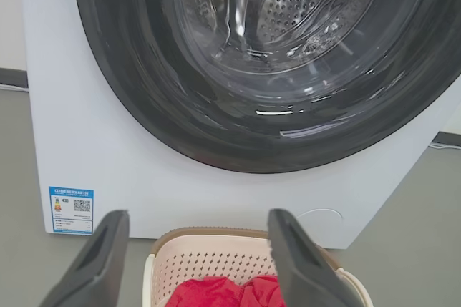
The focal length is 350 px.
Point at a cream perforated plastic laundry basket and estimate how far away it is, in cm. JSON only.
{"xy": [197, 252], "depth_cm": 58.1}
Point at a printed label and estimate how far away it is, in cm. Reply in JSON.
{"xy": [70, 201], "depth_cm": 60.4}
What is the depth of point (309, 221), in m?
0.687
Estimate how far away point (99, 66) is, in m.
0.421
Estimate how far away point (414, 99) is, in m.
0.498
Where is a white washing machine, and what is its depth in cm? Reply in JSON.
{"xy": [260, 52], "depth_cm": 48.6}
